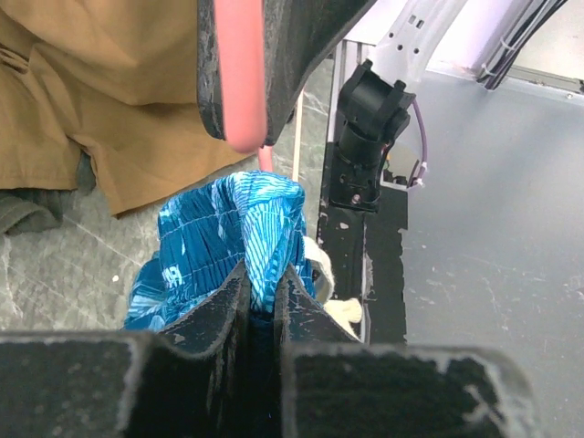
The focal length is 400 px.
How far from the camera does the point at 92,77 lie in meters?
0.46

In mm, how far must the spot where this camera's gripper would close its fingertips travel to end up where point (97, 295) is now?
352

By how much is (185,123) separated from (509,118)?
56.2 centimetres

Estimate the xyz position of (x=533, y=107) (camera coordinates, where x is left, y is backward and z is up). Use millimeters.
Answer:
(-449, -735, 208)

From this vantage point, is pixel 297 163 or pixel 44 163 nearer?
pixel 44 163

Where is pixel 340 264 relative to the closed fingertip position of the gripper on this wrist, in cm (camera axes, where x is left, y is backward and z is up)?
(-6.9, -34.3, -3.8)

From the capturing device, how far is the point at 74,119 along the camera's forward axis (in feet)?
1.56

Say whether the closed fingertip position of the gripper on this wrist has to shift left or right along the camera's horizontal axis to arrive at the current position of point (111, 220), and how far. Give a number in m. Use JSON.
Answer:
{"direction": "left", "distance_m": 0.212}

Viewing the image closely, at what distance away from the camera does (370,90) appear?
0.47 m

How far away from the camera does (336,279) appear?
1.577 ft

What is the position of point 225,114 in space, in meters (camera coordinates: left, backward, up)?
(0.014, -0.086, 0.023)

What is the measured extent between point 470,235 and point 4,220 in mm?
563

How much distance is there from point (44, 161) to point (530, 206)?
2.159 ft

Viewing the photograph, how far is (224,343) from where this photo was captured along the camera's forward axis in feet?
0.23

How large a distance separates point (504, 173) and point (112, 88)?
0.58 metres

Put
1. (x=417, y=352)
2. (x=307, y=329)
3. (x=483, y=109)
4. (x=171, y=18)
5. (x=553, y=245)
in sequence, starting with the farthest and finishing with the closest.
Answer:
(x=483, y=109), (x=553, y=245), (x=171, y=18), (x=307, y=329), (x=417, y=352)

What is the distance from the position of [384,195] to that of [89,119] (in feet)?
1.32

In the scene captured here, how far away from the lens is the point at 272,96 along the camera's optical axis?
0.292 feet

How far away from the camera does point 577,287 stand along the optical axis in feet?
1.74

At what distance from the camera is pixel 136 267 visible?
45.0cm

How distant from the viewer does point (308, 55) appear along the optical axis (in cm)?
11.0

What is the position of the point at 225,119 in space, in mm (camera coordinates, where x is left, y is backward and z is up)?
(15, -86, 22)

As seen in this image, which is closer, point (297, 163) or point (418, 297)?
point (418, 297)

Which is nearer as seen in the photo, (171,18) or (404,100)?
(171,18)

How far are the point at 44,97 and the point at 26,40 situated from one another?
0.07 meters

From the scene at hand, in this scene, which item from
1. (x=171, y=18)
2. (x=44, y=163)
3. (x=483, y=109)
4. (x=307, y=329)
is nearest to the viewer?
(x=307, y=329)

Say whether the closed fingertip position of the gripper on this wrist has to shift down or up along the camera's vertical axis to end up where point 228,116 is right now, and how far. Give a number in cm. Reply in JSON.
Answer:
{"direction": "up", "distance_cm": 4.1}
